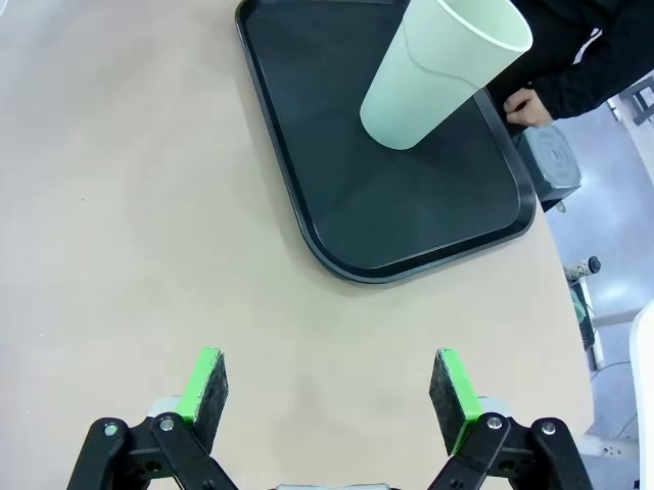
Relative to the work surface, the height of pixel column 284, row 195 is 0.000 m.
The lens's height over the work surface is 0.276 m.
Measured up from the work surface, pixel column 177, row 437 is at 0.177 m.
